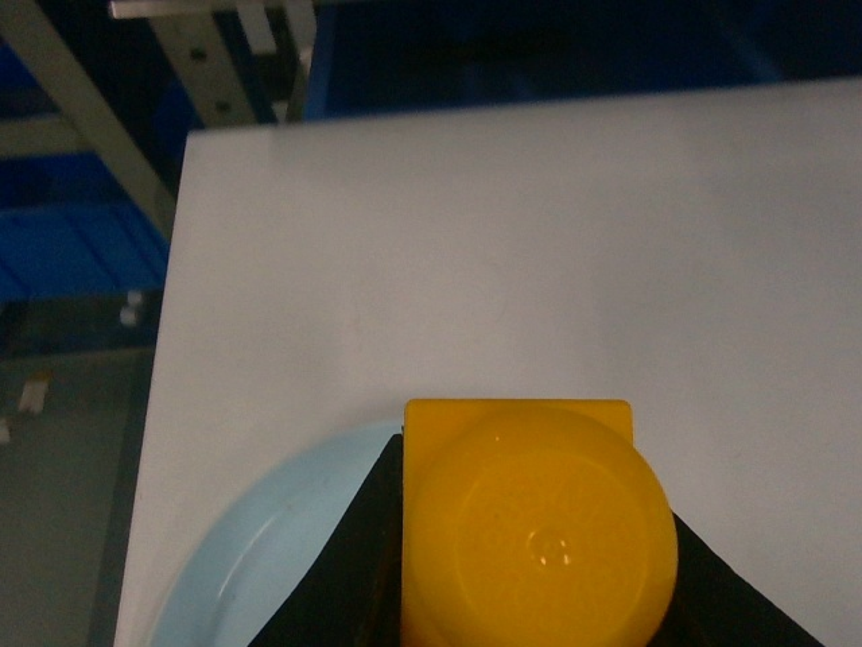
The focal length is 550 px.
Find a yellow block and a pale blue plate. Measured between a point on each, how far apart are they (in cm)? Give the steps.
Yellow block: at (531, 541), depth ≈ 6.2 cm
Pale blue plate: at (256, 566), depth ≈ 20.2 cm
Offset in the image plane ≈ 9.9 cm
Depth offset = 20.2 − 6.2 = 14.0 cm
Distance = √(offset in the image plane² + depth offset²) = √(9.9² + 14.0²) = 17.1 cm
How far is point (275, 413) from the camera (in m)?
0.235
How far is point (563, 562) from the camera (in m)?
0.062
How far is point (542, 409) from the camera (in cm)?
7.2
